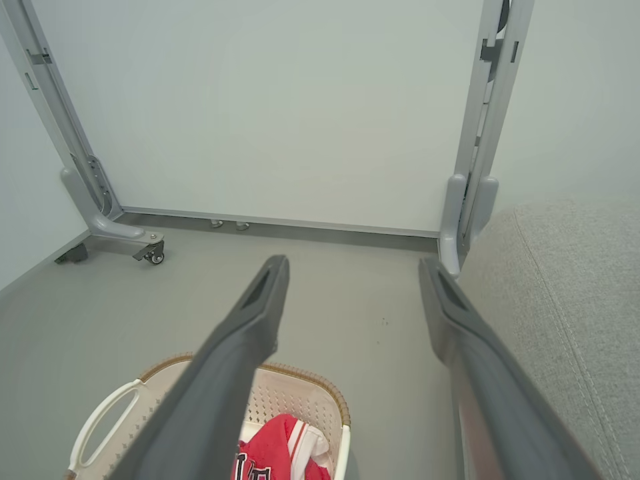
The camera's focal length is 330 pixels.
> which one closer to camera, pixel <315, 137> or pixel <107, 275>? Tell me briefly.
The nearer to the camera, of pixel <315, 137> and pixel <107, 275>, is pixel <315, 137>.
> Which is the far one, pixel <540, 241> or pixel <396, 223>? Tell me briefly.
Between pixel <396, 223> and pixel <540, 241>, the one that lies farther from the camera is pixel <396, 223>.
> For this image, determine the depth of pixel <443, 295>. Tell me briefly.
Pixel <443, 295> appears at a camera distance of 8.9 cm.
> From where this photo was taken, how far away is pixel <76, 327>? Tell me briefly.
Pixel <76, 327> lies at roughly 73.1 cm from the camera.
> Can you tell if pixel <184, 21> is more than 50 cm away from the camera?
yes
